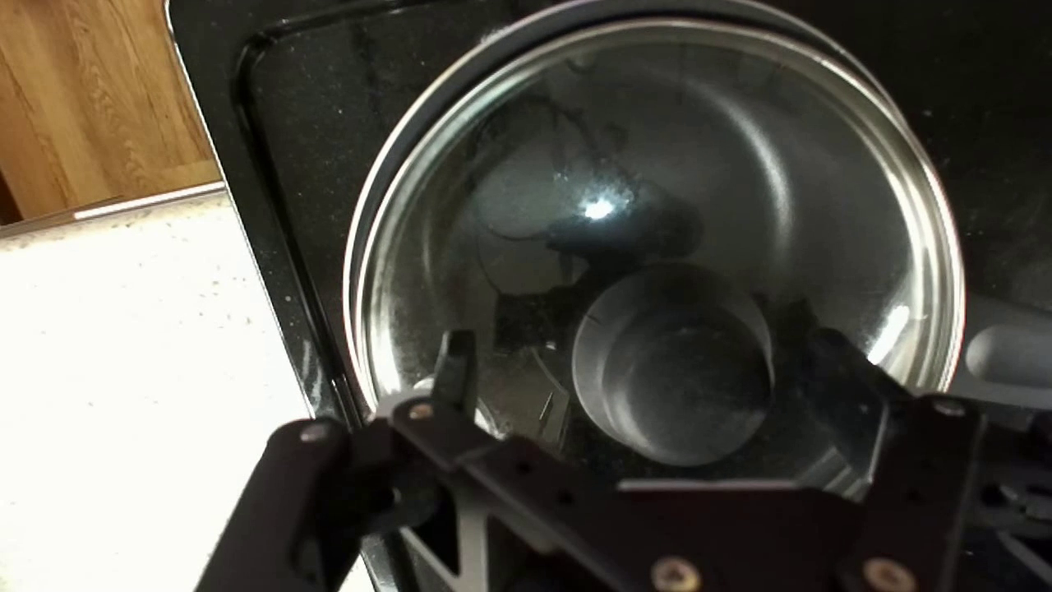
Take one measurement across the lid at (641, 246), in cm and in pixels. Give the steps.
Actual size ≈ 18.2 cm
Edge pixels: (364, 245), (955, 249)
Size in pixels = √((955 - 364)² + (249 - 245)²) = 591 px
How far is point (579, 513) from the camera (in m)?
0.082
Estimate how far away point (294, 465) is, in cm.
9.8
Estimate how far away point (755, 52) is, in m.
0.176
